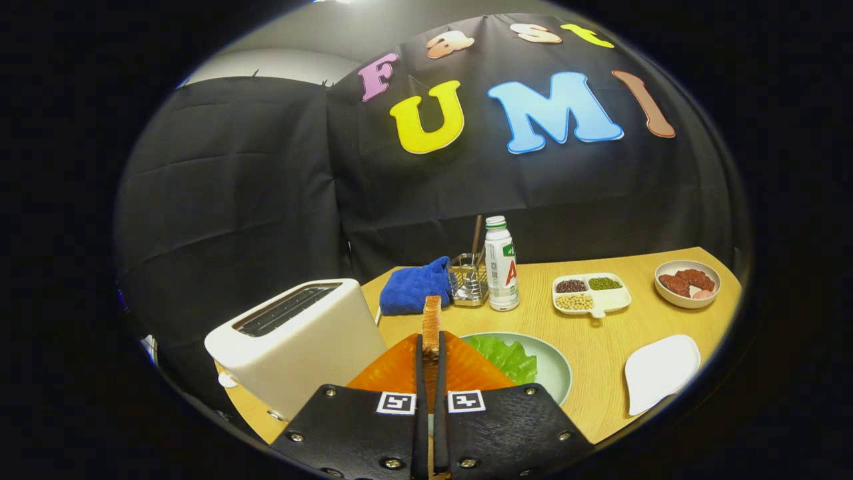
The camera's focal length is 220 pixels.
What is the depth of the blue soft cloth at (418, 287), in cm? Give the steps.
Real size ~ 15.7 cm
Opposite edges: (379, 297), (448, 280)
Apparent size = sqrt((448 - 379)**2 + (297 - 280)**2) = 71 px
Depth = focal length * real size / apparent size = 220 * 15.7 / 71 = 48.6 cm
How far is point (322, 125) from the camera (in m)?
0.90
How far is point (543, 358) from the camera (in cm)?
20.0
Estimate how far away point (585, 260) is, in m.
0.49
